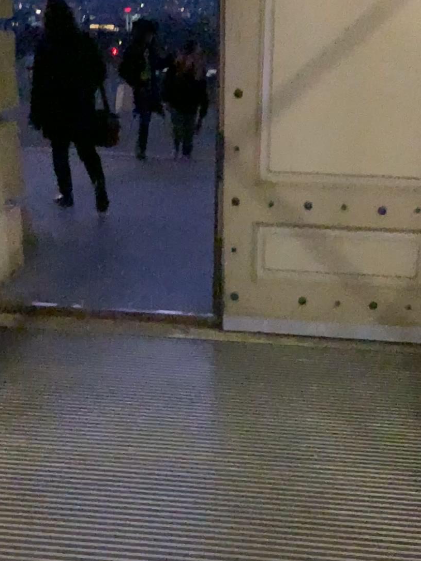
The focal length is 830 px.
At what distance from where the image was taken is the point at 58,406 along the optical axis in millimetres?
3574

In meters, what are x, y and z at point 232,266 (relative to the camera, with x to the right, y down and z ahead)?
(0.12, -0.07, 4.36)

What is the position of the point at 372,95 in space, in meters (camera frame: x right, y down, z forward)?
(0.78, -0.89, 3.98)

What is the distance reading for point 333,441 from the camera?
3273 mm

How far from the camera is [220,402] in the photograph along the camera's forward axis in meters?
3.62

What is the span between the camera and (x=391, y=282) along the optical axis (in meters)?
4.23

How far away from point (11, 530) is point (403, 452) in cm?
150

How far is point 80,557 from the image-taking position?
2546mm

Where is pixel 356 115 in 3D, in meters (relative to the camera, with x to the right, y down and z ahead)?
(0.71, -0.80, 4.02)

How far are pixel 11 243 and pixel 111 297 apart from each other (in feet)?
2.57

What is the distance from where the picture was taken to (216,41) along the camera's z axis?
408 centimetres

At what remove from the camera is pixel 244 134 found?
4151 mm

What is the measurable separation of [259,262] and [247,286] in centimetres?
14

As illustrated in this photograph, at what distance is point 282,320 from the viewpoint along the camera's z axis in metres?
4.38

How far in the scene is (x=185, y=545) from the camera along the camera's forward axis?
2.61m
